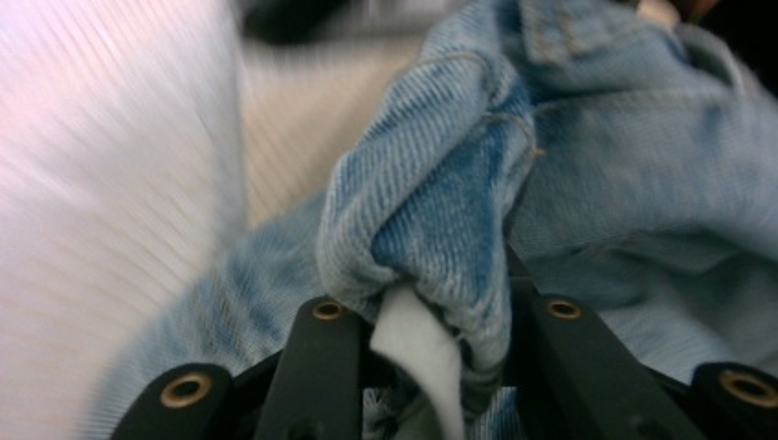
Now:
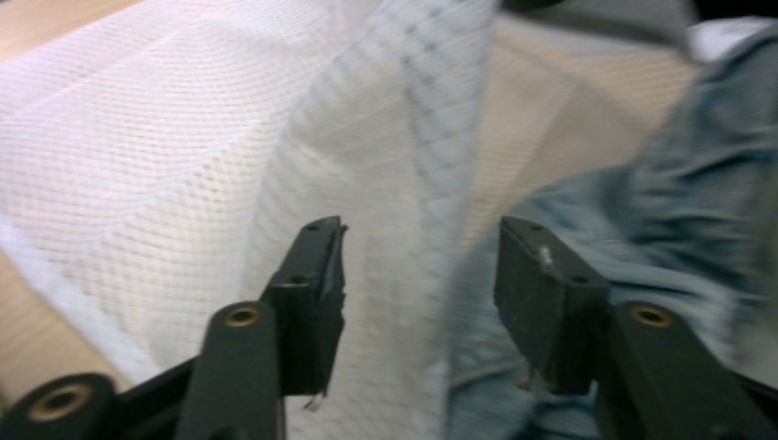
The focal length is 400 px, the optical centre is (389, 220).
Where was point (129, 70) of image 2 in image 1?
out of view
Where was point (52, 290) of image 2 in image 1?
out of view
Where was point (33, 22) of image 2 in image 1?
out of view
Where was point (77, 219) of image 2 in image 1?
out of view
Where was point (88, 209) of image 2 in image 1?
out of view
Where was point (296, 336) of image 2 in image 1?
on the gripper
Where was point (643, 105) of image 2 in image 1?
hidden
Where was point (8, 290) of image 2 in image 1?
out of view
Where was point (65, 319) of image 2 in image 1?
out of view
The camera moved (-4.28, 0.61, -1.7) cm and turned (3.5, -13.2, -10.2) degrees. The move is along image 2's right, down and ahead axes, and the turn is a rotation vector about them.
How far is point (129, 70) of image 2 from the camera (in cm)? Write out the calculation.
In image 1: out of view, so can't triangulate
Depth by eye ≈ 29.0 cm
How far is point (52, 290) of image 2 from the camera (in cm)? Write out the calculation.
In image 1: out of view, so can't triangulate
Depth by eye ≈ 19.7 cm
